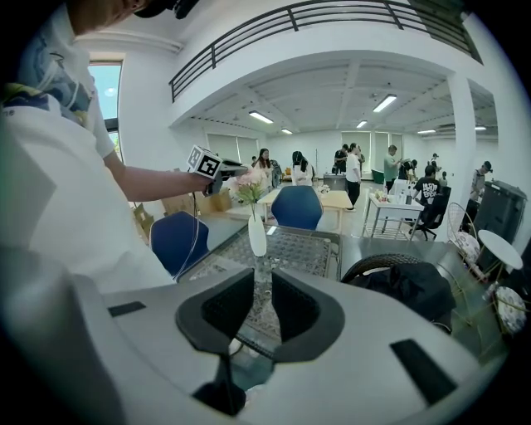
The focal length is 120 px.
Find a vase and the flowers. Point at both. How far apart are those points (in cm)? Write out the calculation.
Vase: at (256, 235), depth ≈ 54.1 cm
Flowers: at (248, 189), depth ≈ 48.2 cm
Offset in the image plane ≈ 19.3 cm
Depth offset = 54.1 − 48.2 = 5.9 cm
Straight-line distance = √(offset in the image plane² + depth offset²) = √(19.3² + 5.9²) = 20.2 cm
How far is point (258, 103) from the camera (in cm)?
239.5
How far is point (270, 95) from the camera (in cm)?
230.5
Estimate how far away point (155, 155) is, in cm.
226.6
